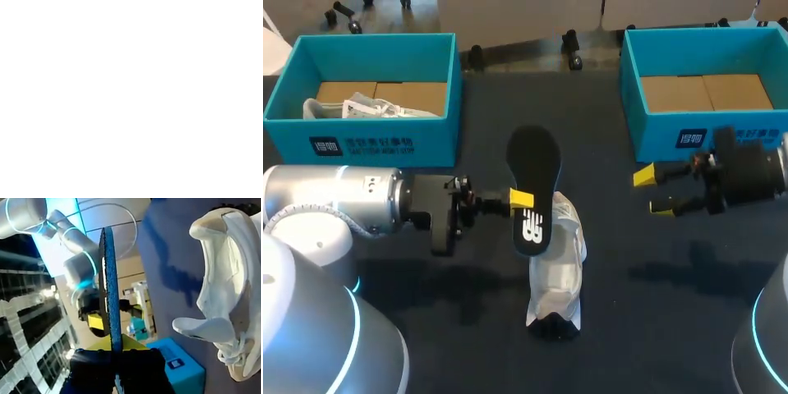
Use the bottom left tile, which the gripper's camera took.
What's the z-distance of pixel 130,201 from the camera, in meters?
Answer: about 1.956 meters
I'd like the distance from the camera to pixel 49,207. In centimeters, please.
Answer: about 119.7 centimeters
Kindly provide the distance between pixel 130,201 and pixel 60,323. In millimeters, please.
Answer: about 5297 millimeters
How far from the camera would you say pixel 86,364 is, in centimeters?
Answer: about 7.2 centimeters
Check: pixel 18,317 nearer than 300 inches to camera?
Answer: yes
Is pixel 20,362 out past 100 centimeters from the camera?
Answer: yes
